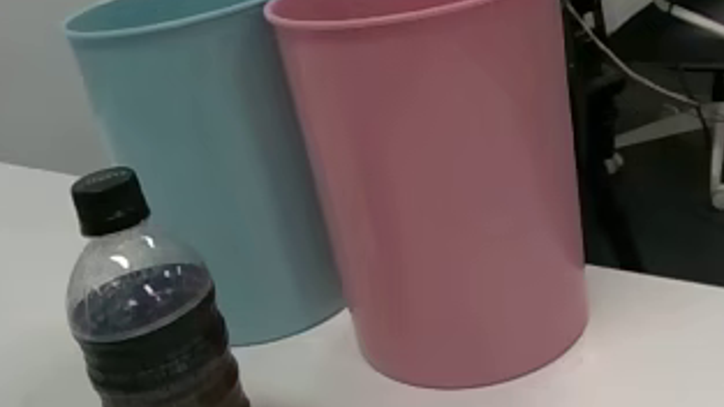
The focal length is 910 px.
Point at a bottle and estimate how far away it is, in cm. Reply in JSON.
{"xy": [149, 322], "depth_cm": 40.3}
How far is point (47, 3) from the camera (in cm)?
173.4
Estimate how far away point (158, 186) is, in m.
0.56
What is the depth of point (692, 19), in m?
2.28
